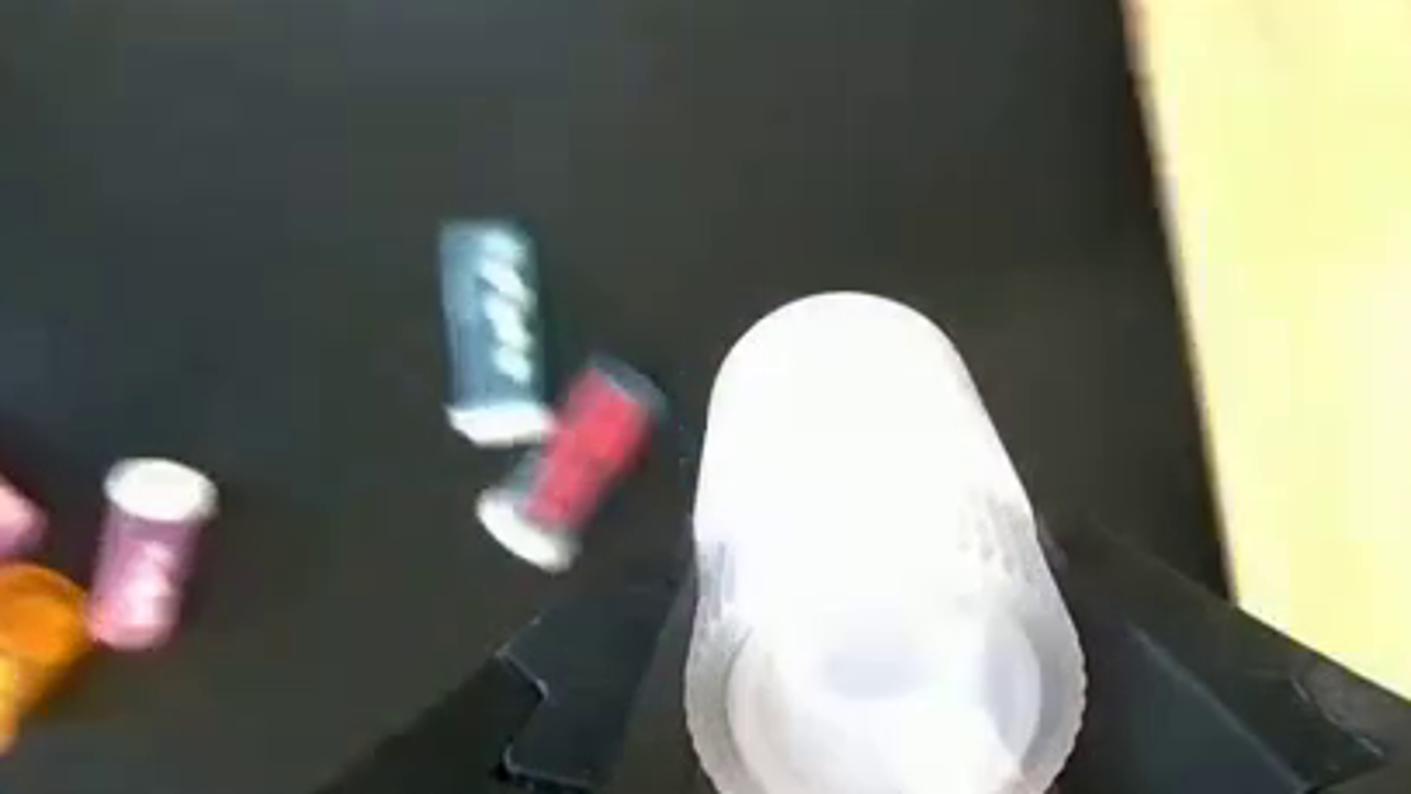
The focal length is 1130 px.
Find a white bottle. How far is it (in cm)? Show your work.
Position in the image: (885, 653)
Opposite edges: (702, 579), (1052, 579)
Apparent span = 1052 - 702 = 350 px
Actual span ~ 2.8 cm
Depth = focal length * actual span / apparent span = 1130 * 2.8 / 350 = 9.0 cm
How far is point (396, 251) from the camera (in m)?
0.36
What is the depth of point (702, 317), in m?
0.35
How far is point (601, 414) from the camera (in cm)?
34.5
